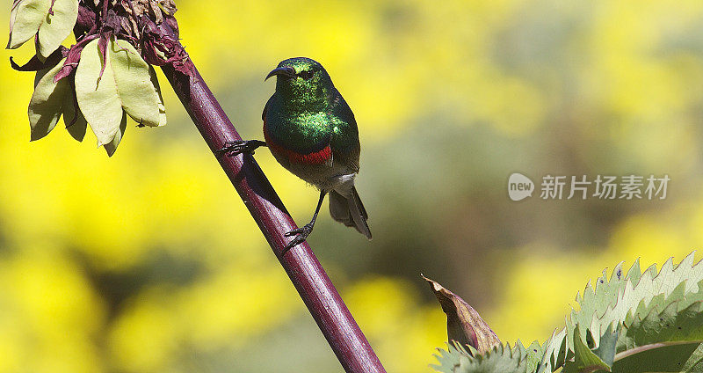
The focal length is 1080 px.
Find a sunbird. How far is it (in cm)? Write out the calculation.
Location: (312, 140)
Edges: (284, 61), (368, 238)
Span in the image = √((368 - 284)² + (238 - 61)²) = 196 px
Physical span ≈ 9.3 cm
Depth = focal length · physical span / span in the image = 1080 · 9.3 / 196 = 51.2 cm
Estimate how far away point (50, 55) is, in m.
0.335
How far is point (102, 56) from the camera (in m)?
0.332
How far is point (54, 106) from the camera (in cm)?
33.9
